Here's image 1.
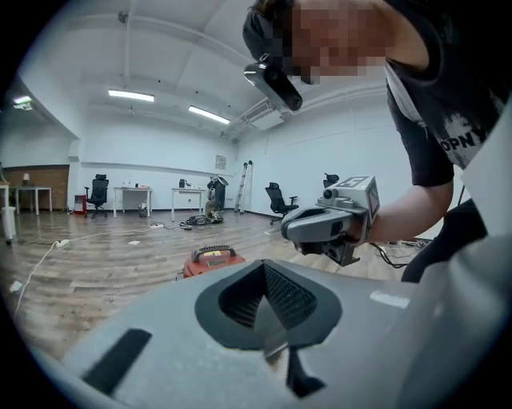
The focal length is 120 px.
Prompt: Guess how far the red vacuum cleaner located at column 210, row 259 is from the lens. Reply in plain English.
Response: That's 0.38 m.

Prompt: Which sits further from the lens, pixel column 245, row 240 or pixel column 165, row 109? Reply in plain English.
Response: Pixel column 165, row 109 is the farther one.

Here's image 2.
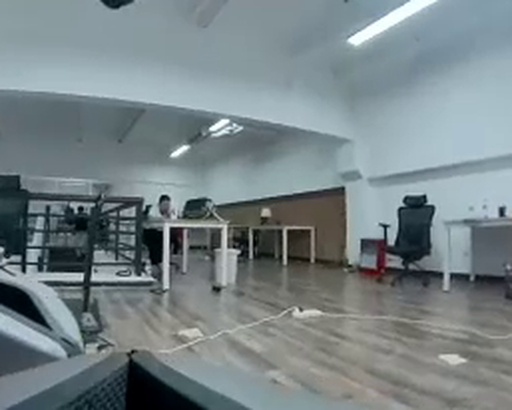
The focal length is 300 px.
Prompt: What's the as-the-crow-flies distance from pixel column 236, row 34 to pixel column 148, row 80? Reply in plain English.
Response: roughly 1.67 m

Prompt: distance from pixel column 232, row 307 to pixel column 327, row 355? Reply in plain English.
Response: Somewhere around 1.06 m.

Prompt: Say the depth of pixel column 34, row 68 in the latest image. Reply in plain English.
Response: Approximately 2.50 m.

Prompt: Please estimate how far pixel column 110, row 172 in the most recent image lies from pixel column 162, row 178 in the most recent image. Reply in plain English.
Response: That's roughly 1.00 m.

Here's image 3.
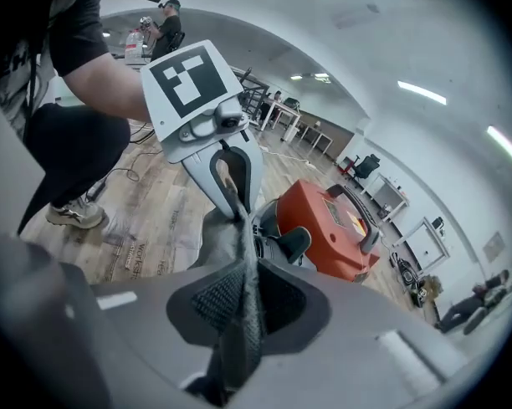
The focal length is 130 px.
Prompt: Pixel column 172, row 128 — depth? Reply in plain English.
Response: The depth is 0.10 m.

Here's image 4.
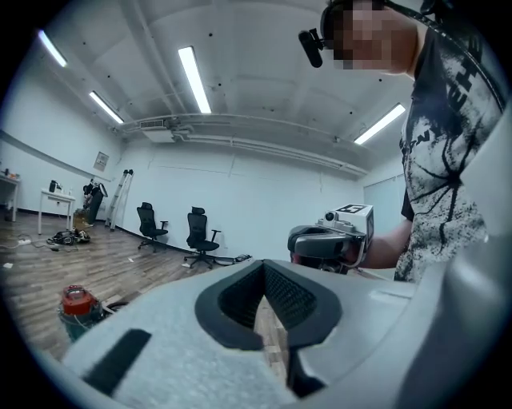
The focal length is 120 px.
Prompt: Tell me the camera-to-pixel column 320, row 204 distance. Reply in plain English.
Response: Roughly 3.02 m from the viewpoint.

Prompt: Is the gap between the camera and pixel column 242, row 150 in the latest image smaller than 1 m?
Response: No.

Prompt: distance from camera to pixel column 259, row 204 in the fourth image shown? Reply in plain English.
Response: Maybe 2.90 m.

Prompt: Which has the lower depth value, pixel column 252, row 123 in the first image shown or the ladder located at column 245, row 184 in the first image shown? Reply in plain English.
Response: Going with pixel column 252, row 123 in the first image shown.

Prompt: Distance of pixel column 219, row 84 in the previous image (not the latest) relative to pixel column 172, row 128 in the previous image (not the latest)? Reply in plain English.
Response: 0.07 m

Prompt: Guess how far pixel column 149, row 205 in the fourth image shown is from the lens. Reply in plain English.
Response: Pixel column 149, row 205 in the fourth image shown sits about 2.48 m away.

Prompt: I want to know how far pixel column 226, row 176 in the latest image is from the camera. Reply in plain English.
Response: I'd estimate 2.94 m.

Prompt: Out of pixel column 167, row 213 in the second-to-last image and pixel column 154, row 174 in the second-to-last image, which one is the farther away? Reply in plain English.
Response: Farther: pixel column 154, row 174 in the second-to-last image

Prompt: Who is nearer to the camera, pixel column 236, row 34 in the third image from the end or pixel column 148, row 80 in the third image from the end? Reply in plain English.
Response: Pixel column 148, row 80 in the third image from the end, I think.

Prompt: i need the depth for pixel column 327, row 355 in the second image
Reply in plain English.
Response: Maybe 1.62 m.

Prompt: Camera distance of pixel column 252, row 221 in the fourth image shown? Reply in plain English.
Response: I'd say 2.83 m.

